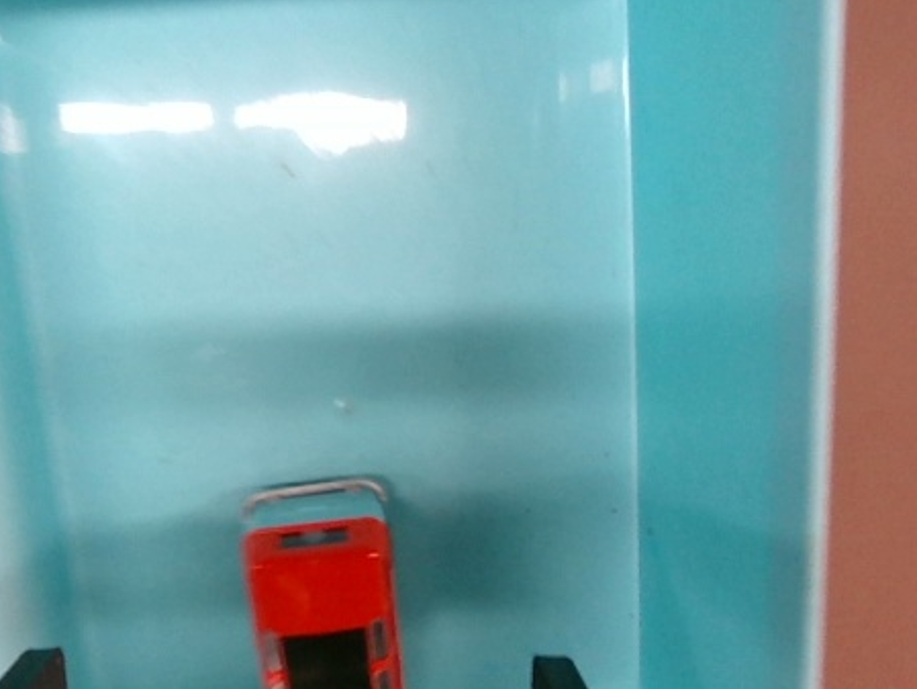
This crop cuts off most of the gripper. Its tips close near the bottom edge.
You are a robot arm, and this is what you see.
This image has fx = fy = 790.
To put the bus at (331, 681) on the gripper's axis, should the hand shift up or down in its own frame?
Down.
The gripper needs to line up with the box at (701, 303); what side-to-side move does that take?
11.9 cm right.
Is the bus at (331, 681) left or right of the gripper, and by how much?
0.3 cm right.
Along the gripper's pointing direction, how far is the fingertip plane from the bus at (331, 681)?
8.3 cm.
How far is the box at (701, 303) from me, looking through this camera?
24.6 cm.
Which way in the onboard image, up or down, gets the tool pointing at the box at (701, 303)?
Up.
